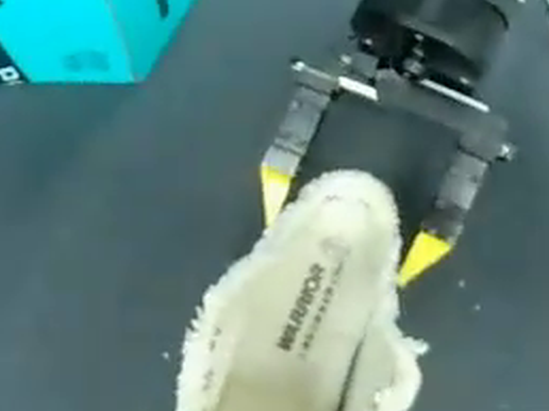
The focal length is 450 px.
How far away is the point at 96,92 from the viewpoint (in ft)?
1.144

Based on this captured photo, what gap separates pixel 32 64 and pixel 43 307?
0.676ft

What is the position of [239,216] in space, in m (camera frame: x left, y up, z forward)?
(0.023, -0.007, 0.296)

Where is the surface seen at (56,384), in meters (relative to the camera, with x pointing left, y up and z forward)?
(0.147, -0.106, 0.251)

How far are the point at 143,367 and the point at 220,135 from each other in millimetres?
167

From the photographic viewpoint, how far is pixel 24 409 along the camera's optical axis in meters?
0.244

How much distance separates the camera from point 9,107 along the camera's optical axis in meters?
0.351

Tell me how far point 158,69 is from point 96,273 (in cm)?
17.2

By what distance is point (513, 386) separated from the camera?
0.785 ft

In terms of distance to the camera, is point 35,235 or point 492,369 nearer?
point 492,369

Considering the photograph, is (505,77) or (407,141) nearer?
(407,141)

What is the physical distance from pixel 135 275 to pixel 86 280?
3.6 cm

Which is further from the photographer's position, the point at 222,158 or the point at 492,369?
the point at 222,158

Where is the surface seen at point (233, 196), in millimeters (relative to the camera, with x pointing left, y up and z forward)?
(28, 6, 302)

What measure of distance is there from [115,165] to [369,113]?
0.191 metres

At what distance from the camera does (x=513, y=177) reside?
30.7 cm

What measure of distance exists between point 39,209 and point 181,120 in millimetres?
126

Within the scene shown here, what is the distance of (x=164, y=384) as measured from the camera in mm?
250

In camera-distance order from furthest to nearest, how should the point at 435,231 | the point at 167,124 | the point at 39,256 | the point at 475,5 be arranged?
the point at 167,124 → the point at 39,256 → the point at 435,231 → the point at 475,5

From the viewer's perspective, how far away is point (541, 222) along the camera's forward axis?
0.953 ft

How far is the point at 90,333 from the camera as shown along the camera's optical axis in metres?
0.265

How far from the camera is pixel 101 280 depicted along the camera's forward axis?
0.281 meters

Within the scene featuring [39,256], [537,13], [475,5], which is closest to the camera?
[475,5]
